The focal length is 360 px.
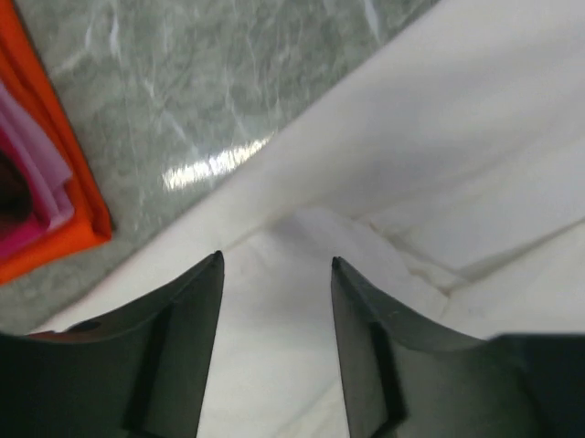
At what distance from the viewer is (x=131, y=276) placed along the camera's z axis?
0.230 metres

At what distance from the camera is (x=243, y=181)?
0.708 ft

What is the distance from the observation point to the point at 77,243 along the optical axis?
212 millimetres

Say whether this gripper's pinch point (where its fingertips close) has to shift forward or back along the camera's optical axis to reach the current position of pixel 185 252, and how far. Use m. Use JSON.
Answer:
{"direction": "forward", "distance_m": 0.068}

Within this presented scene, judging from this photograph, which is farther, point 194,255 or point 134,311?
point 194,255

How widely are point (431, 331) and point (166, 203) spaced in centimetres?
18.7

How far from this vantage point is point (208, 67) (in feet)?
0.668

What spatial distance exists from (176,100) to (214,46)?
0.037 meters

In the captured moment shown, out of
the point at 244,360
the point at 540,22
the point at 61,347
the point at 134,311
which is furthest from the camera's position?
the point at 244,360

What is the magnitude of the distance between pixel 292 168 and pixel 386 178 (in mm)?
55

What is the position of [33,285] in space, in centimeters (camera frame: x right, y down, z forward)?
(-17.8, 4.4, 24.4)

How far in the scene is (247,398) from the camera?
238mm

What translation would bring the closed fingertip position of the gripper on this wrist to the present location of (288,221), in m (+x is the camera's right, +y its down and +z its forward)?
(0.004, -0.018, 0.069)

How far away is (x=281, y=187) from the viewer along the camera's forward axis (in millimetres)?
215

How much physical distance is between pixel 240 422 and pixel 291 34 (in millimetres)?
248

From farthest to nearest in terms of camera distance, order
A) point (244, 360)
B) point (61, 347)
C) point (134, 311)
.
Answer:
point (244, 360) > point (134, 311) > point (61, 347)

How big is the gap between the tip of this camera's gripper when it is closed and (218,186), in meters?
0.088

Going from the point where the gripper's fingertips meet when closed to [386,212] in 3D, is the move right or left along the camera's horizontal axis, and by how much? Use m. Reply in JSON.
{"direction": "right", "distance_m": 0.062}

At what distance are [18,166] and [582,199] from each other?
0.309 meters

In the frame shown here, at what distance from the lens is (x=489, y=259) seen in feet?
0.687

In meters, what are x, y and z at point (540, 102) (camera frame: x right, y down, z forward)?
(0.136, -0.065, 0.193)

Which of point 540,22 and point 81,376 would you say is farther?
point 540,22

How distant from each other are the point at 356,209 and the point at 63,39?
0.652 ft

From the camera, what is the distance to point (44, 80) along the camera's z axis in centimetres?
20.7

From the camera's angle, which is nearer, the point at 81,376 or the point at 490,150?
the point at 81,376

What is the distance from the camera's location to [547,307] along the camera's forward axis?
0.210m

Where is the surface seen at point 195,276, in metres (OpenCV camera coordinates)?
(-0.031, 0.018, 0.115)
